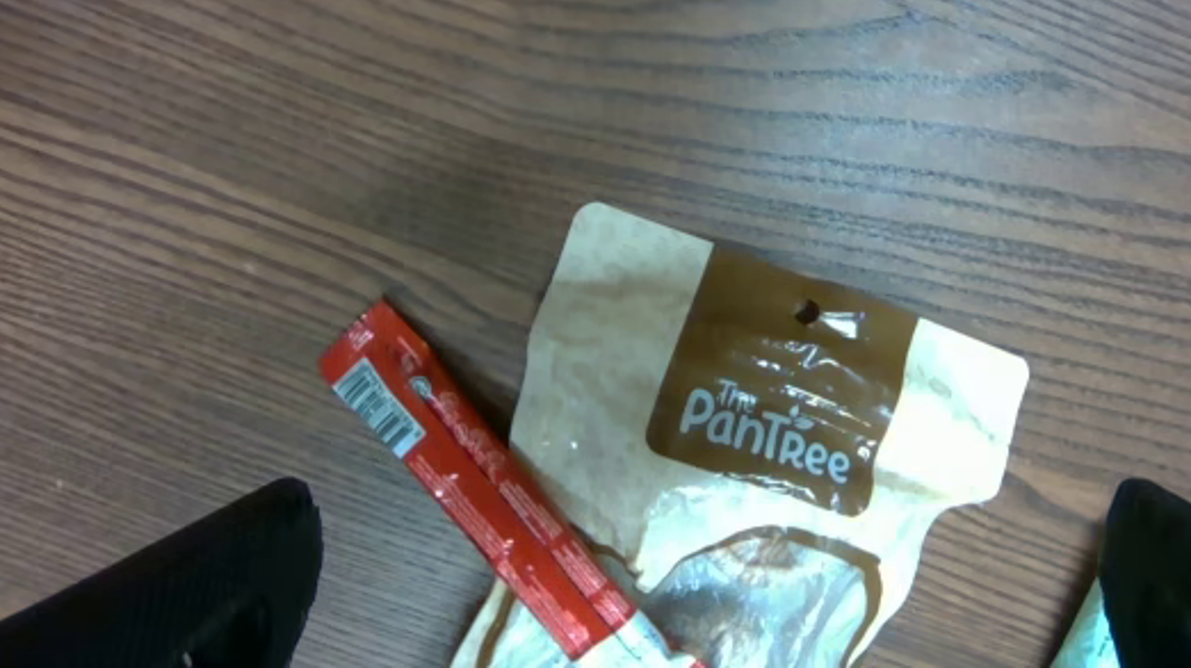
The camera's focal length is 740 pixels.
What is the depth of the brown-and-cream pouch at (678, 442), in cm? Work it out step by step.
Real size ≈ 13.4 cm
Endpoints: (524, 389), (927, 528)
Apparent size = sqrt((927 - 524)^2 + (528 - 389)^2) = 426 px
Depth = focal length * real size / apparent size = 740 * 13.4 / 426 = 23.3 cm
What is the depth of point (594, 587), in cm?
22.1
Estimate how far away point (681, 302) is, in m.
0.226
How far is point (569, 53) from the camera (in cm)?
22.4
